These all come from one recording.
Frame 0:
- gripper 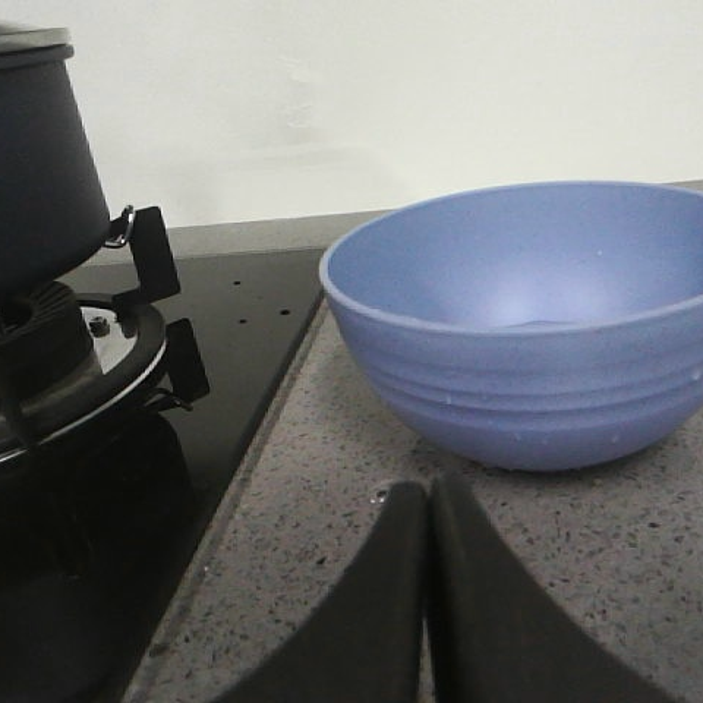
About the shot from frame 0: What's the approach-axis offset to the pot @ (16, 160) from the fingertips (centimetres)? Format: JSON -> {"answer_cm": 17.7}
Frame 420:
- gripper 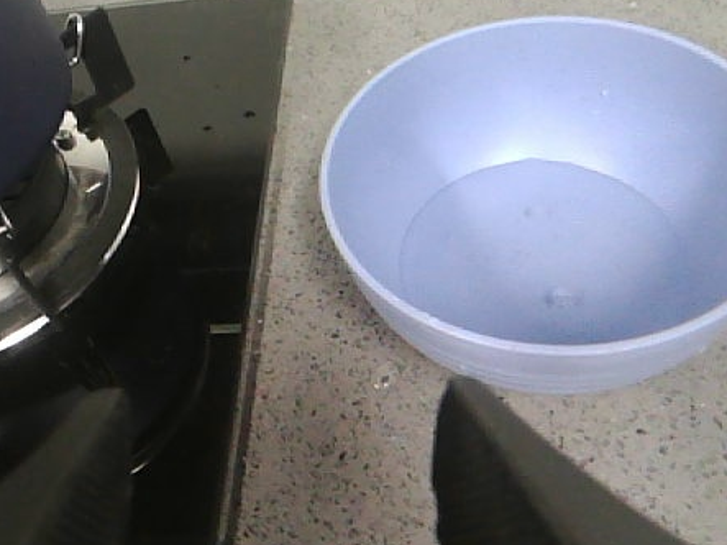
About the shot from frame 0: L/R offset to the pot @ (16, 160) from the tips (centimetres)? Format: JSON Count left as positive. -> {"left_cm": 15.2}
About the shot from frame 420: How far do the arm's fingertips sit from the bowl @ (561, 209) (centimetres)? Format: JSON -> {"answer_cm": 24.1}
